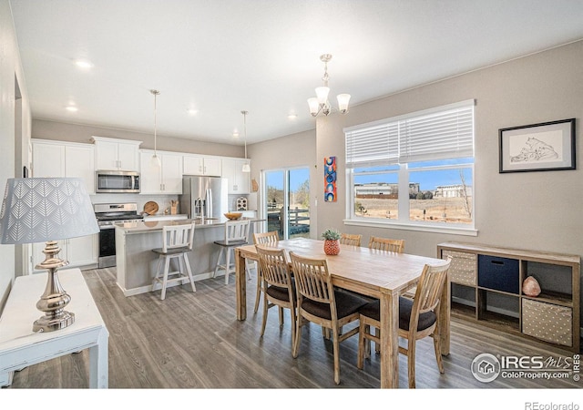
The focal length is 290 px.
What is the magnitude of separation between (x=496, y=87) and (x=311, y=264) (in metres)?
2.85

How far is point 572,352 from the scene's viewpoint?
2.45 metres

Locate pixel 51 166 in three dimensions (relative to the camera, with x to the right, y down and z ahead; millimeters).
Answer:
(-4093, -660, 4957)

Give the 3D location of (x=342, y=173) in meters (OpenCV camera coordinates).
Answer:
(0.82, -0.51, 4.71)

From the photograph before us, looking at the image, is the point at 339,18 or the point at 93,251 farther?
the point at 93,251

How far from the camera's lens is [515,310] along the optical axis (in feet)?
10.2

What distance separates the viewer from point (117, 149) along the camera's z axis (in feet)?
18.4

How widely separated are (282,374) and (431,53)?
3.19 meters

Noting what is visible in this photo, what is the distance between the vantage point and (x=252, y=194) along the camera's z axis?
767 centimetres

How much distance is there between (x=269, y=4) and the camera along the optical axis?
2.13m

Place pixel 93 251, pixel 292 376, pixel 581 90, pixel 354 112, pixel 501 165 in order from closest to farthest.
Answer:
pixel 292 376 < pixel 581 90 < pixel 501 165 < pixel 354 112 < pixel 93 251

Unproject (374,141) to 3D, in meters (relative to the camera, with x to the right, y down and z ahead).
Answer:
(1.23, -0.93, 4.28)

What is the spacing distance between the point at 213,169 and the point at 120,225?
3.05m

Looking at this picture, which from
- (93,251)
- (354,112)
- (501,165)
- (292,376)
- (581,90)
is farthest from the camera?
(93,251)

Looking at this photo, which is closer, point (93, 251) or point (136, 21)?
point (136, 21)

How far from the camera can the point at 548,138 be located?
282 cm

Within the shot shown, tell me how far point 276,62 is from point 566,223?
322cm

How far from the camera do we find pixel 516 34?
2541 millimetres

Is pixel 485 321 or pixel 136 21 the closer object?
pixel 136 21

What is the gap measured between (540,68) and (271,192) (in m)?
5.43

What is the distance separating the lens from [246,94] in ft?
13.2

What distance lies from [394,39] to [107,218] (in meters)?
5.53

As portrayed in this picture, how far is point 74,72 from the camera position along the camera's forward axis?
129 inches
